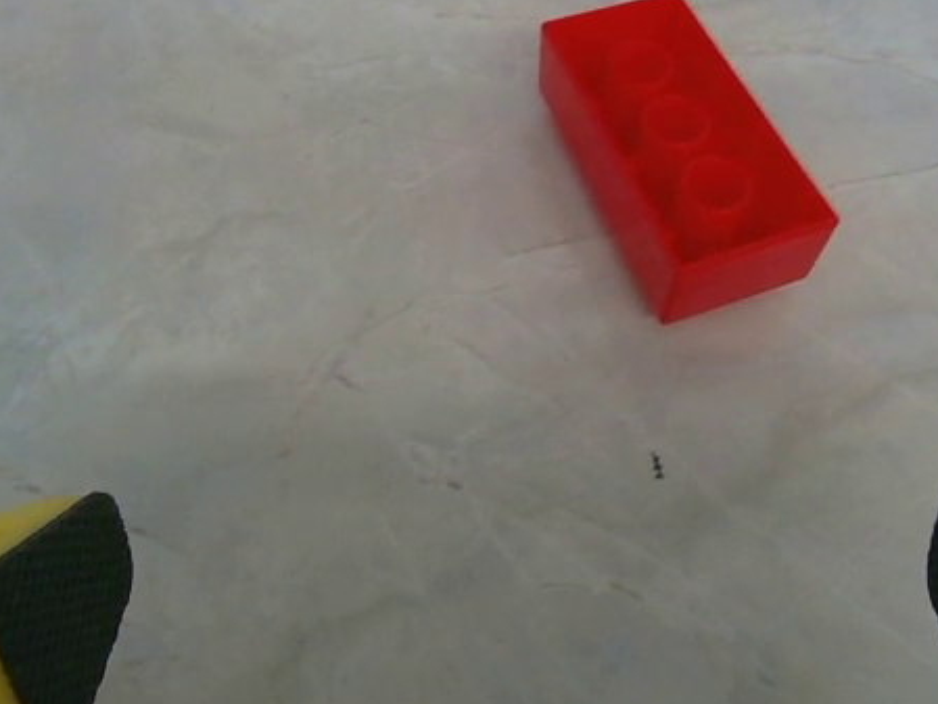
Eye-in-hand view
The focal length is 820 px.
Measured sideways from the fingers, the position of the red studded brick located at (686, 153) is 2.9cm right.
The gripper's remaining advance to be level with the red studded brick located at (686, 153) is 6.9cm.
To line up on the red studded brick located at (686, 153), the camera view shows the gripper should go up.
